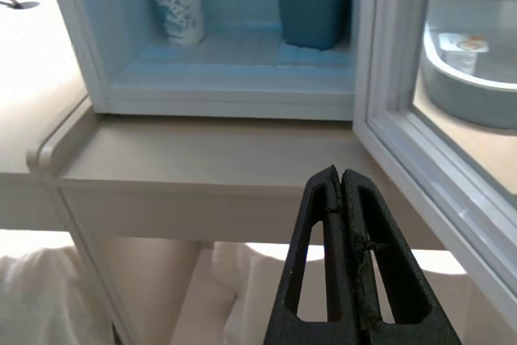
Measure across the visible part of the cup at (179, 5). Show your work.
Physical size ≈ 5.8 cm
Opposite edges: (158, 6), (201, 5)
Size in the image = √((201 - 158)² + (6 - 5)²) = 43 px
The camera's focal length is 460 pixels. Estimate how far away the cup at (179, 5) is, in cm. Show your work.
Depth = focal length · physical size / size in the image = 460 · 5.8 / 43 = 62.0 cm
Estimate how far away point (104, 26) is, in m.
0.544
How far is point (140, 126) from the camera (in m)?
0.586
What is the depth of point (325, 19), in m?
0.602
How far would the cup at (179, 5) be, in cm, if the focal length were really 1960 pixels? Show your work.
Depth = focal length · physical size / size in the image = 1960 · 5.8 / 43 = 264.4 cm
